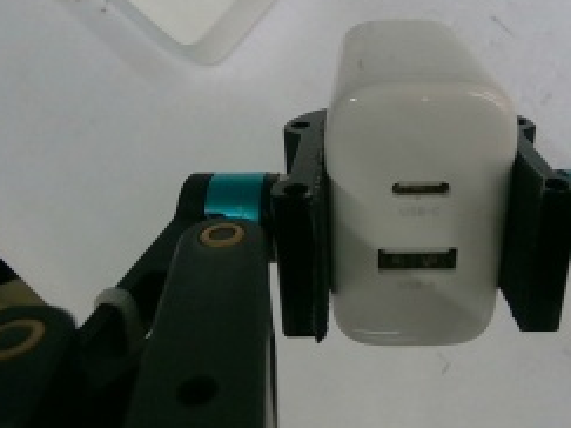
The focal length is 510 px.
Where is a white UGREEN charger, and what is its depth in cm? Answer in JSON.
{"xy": [421, 118], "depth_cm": 8.4}
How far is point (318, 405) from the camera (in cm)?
22.4
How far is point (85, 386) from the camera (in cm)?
5.8
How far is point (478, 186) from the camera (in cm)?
8.9
